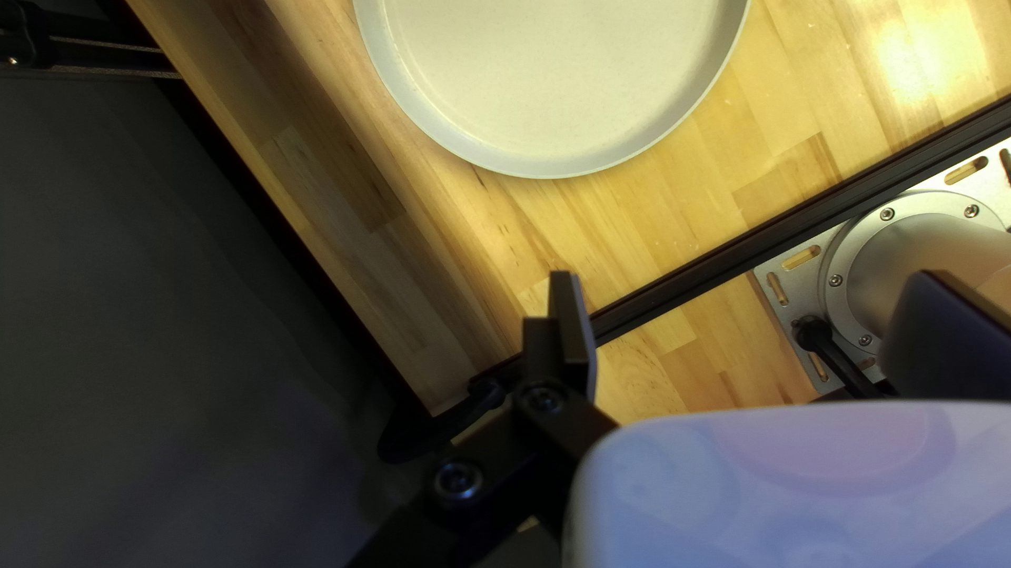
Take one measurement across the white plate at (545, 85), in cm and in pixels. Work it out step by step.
Physical span ≈ 21.2 cm
Edges: (388, 89), (708, 89)
Apparent span = 708 − 388 = 320 px
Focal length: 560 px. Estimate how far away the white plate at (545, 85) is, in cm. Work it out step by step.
Depth = focal length × physical span / apparent span = 560 × 21.2 / 320 = 37.1 cm
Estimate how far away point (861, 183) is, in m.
0.390
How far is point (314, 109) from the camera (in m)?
0.401
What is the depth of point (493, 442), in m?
0.101
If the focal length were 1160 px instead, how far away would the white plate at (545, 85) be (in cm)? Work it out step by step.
Depth = focal length × physical span / apparent span = 1160 × 21.2 / 320 = 76.8 cm
